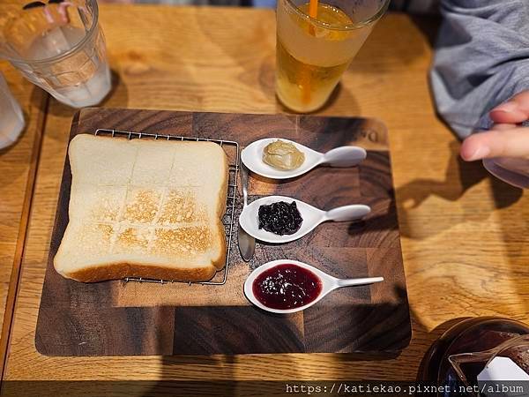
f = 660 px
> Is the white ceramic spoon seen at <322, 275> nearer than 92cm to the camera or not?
Yes.
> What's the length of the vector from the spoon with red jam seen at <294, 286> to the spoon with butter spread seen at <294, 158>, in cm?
roughly 10.8cm
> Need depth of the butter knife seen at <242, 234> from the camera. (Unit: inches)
About 21.2in from the camera.
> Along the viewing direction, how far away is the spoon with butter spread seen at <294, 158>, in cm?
Around 55.2cm.
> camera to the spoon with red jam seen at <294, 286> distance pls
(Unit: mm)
It's about 523mm away.
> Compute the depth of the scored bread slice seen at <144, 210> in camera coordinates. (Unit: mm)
Approximately 529mm.
